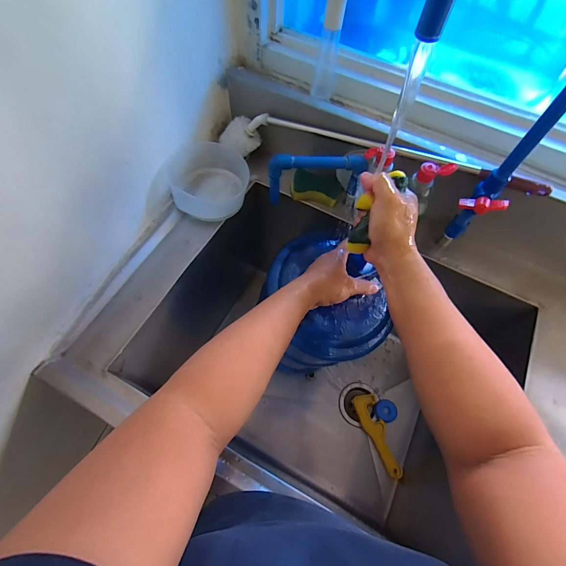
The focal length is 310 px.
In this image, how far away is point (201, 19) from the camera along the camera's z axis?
51.2 cm

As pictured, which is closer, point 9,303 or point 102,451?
point 102,451

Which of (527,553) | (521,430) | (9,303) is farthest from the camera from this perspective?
(9,303)

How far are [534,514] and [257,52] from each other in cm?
78.0

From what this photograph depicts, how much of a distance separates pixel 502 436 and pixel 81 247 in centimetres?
56.7

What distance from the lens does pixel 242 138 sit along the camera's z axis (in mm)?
644

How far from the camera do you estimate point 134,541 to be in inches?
6.52

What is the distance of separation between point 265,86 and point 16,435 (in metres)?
0.712

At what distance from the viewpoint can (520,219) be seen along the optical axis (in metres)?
0.611

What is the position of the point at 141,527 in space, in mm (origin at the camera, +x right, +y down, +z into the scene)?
(-78, 134, 172)

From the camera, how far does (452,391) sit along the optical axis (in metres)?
0.278

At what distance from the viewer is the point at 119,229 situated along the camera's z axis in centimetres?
54.0

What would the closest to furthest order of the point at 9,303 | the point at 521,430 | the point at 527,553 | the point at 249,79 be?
the point at 527,553 < the point at 521,430 < the point at 9,303 < the point at 249,79

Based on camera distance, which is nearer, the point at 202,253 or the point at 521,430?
the point at 521,430

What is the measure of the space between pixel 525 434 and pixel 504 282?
47.7cm

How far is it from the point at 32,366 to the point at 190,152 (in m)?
0.454

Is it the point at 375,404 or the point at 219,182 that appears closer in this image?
the point at 219,182

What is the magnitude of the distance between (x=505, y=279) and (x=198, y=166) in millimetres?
666

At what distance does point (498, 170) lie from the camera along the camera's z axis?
0.466m

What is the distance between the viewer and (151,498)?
0.611 ft

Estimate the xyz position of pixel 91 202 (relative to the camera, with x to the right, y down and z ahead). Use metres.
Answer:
(-0.289, -0.121, 0.475)

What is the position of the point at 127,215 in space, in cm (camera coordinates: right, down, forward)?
(-27.1, -11.6, 54.7)

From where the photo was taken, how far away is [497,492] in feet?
0.741
